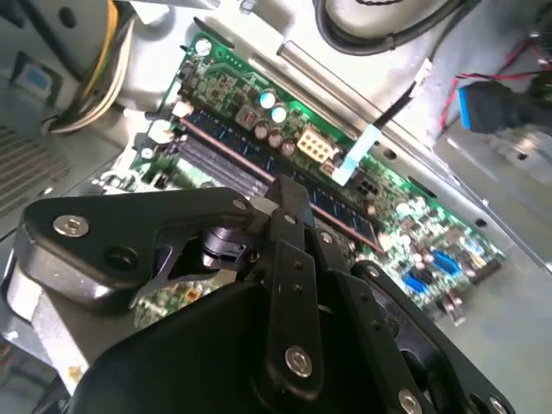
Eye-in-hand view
**Question:** Quick sanity check: point (287, 92) more than 8 centimeters out from the camera?
**Answer:** Yep

**Question:** Depth reading at point (417, 372)?
**Answer:** It's about 9.2 centimeters away.

**Question:** How far would I have to move to get from point (328, 385) to point (363, 40) in a straight line?
**Answer:** Approximately 17.6 centimeters.

**Question:** Which of point (369, 211) and point (328, 385) is the camera farther from?
**Answer:** Point (369, 211) lies farther out.

**Question:** How far does point (518, 371) sit from point (417, 372)?
**Answer:** About 15.4 centimeters apart.

**Question:** From the camera, how far is point (363, 40)?
**Answer:** 18.4 centimeters from the camera.

**Question:** Camera-to-point (320, 167) range?
**Answer:** The depth is 20.1 centimeters.

**Question:** Guess how far point (518, 371) is from the lens.
**Answer:** Roughly 19.6 centimeters from the viewpoint.

